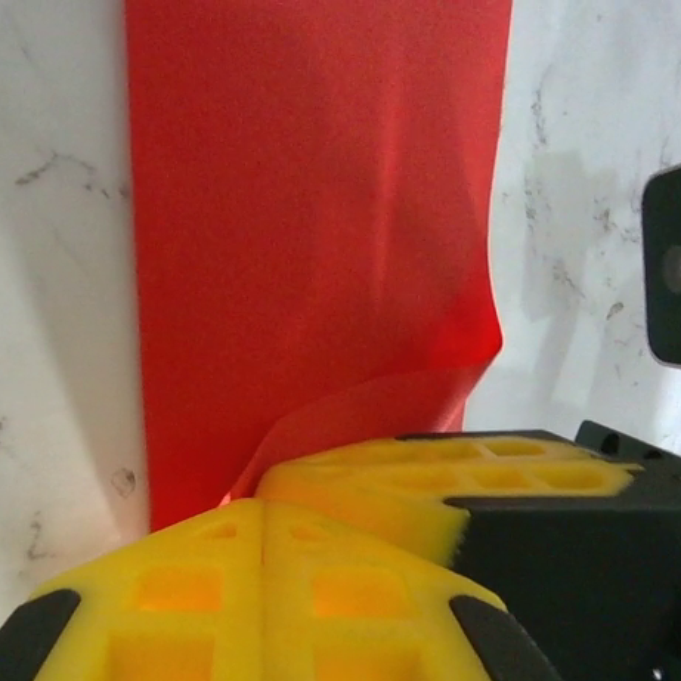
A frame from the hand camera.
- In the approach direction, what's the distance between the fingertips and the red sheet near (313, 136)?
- Around 3.7 cm to go.
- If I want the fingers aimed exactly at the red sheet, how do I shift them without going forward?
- The move is 0.8 cm right and 5.6 cm up.
